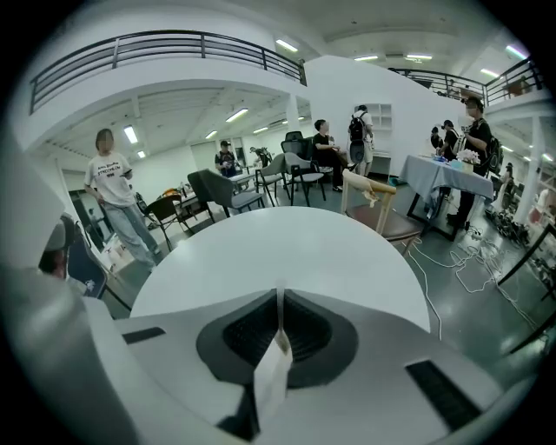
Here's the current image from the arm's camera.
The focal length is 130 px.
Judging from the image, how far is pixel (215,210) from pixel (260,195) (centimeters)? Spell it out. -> One hundred fifty-four centimetres.
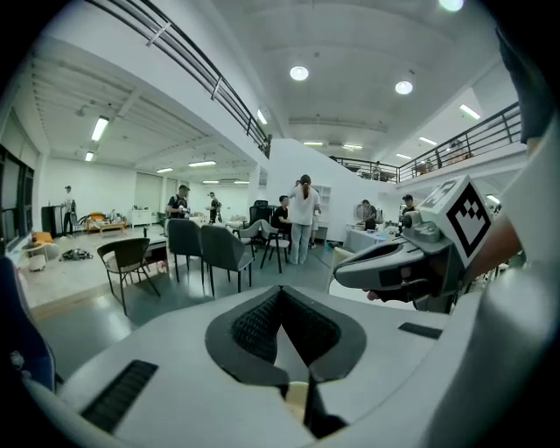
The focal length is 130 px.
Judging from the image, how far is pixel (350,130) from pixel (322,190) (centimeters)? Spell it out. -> Five hundred thirty-seven centimetres.
